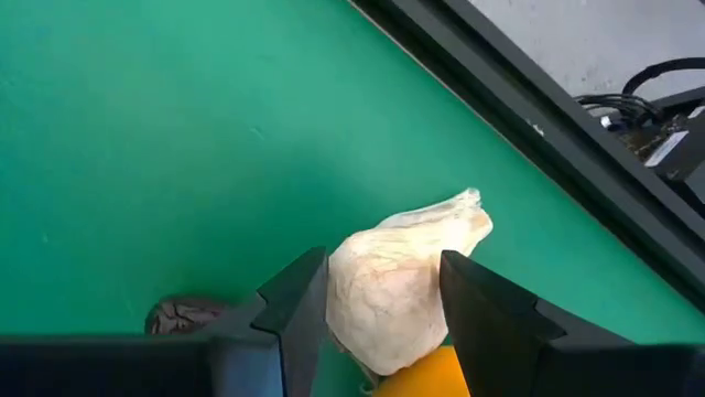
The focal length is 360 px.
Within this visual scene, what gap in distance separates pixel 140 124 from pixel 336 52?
0.254ft

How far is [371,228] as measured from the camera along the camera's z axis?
0.13 meters

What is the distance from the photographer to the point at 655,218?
0.14m

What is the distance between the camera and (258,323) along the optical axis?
0.200ft

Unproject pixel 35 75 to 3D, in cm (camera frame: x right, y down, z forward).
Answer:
(-11.3, -4.4, 12.6)

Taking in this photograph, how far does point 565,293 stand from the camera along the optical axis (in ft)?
0.49

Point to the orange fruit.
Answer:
[413, 374]

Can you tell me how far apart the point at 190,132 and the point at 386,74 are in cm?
7.8

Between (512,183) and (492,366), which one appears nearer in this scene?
(492,366)

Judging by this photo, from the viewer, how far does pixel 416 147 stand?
142 mm

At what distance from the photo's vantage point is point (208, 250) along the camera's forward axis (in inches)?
5.28

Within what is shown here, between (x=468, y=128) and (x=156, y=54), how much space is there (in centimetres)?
12.2

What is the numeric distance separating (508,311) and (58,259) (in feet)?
0.49

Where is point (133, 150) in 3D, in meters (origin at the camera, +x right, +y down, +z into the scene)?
(-0.081, -0.018, 0.130)

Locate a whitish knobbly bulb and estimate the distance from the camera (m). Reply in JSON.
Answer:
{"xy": [398, 275], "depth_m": 0.112}

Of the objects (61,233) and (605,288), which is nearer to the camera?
(61,233)

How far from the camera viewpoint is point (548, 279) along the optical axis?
0.15m

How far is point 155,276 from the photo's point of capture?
0.434 feet

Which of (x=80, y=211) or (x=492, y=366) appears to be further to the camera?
(x=80, y=211)
